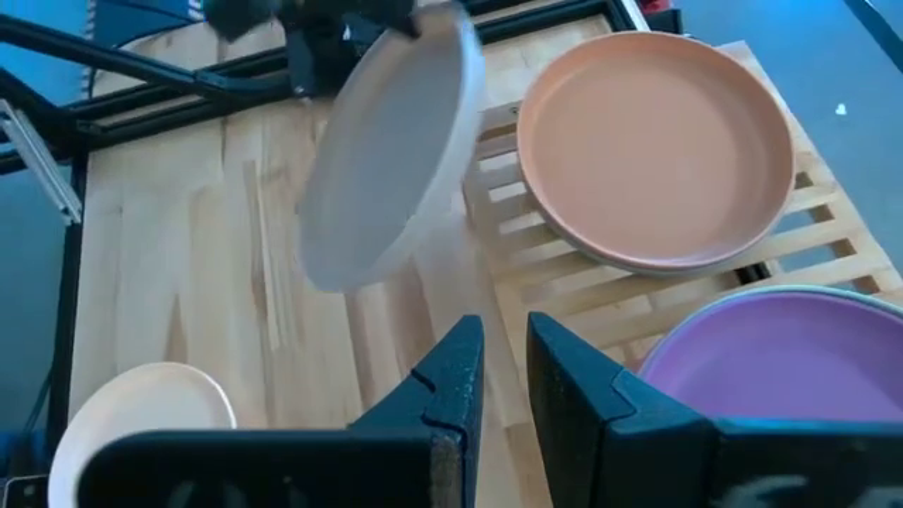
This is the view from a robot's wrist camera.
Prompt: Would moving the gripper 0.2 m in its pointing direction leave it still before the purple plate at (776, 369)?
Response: nope

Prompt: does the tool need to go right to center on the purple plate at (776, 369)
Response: yep

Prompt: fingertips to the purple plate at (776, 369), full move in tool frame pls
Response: 0.165 m right / 0.091 m down / 0.117 m forward

